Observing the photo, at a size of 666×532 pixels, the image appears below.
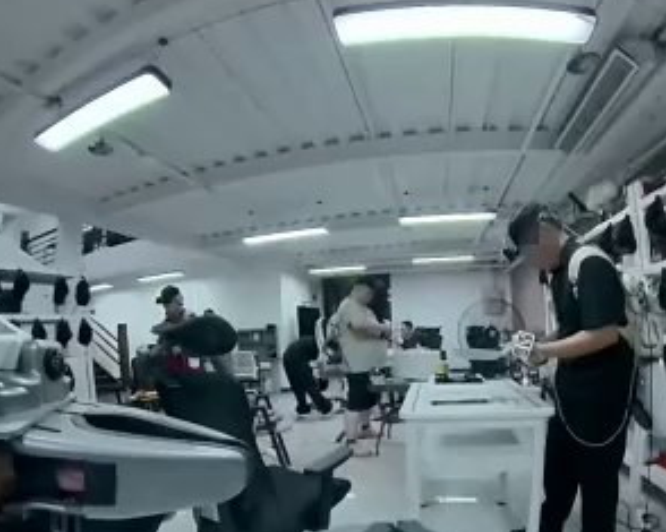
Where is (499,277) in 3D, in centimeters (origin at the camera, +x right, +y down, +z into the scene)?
(237.9, 8.5, 460.6)

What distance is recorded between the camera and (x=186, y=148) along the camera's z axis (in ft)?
10.810

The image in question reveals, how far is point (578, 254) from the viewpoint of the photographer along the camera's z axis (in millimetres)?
1099

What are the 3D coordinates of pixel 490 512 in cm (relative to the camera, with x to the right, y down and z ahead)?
(88.5, 139.7, 147.9)

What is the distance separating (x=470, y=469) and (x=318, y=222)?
4.094 m

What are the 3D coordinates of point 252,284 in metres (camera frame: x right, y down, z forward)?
(-1.154, 0.237, 4.984)

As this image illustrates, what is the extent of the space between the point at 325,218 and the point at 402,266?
126.8cm

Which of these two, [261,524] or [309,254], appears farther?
[309,254]

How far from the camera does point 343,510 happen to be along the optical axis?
5.884ft

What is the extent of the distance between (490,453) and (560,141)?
2674 millimetres

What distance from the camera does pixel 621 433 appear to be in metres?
0.918

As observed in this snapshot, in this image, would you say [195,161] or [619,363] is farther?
[195,161]

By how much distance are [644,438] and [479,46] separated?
269.3 centimetres

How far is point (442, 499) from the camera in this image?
173.3 centimetres

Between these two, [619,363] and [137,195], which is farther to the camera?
[137,195]

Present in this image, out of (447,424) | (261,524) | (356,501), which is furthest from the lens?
(356,501)

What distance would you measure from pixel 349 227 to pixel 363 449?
293.8cm

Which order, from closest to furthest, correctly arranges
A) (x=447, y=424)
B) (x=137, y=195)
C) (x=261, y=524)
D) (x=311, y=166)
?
(x=261, y=524) < (x=447, y=424) < (x=311, y=166) < (x=137, y=195)

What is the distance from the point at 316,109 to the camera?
2.845 metres

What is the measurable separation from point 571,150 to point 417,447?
9.185 feet

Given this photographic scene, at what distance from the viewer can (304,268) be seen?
506.6 centimetres

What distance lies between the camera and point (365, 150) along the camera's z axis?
3249mm

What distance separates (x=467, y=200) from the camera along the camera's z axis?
4499 millimetres
